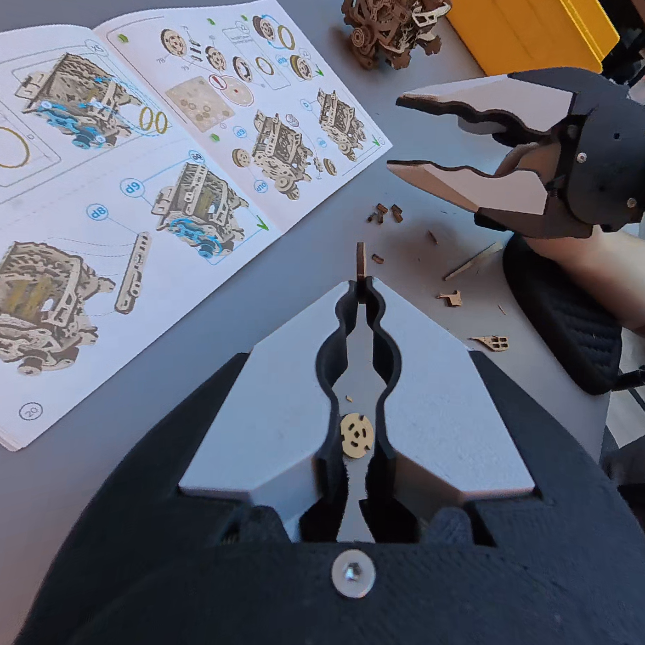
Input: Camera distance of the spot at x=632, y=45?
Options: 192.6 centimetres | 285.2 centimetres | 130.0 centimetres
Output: 130.0 centimetres
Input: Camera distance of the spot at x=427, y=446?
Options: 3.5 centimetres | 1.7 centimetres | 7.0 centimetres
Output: 7.0 centimetres
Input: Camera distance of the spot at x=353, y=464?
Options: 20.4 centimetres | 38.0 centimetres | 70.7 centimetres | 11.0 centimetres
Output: 20.4 centimetres
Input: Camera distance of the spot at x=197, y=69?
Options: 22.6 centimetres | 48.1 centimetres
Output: 22.6 centimetres
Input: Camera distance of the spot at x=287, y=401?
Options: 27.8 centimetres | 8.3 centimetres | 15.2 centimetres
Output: 8.3 centimetres
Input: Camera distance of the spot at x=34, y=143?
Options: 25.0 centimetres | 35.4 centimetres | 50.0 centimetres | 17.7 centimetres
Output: 17.7 centimetres
